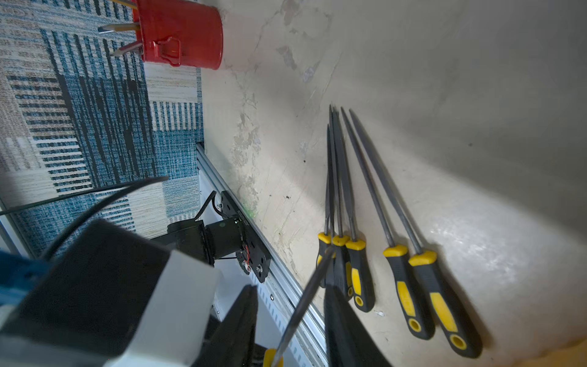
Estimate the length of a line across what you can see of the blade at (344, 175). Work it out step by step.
Real span: about 11.4 cm
Opposite edges: (334, 113), (355, 240)
Apparent span = sqrt((355 - 334)^2 + (240 - 113)^2) = 129 px
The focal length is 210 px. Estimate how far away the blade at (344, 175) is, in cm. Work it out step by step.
Depth = focal length * real span / apparent span = 210 * 11.4 / 129 = 18.6 cm
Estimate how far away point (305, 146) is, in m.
0.233
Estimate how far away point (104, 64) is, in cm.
42.5
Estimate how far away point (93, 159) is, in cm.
48.6
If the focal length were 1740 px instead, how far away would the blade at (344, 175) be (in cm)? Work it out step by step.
Depth = focal length * real span / apparent span = 1740 * 11.4 / 129 = 153.8 cm
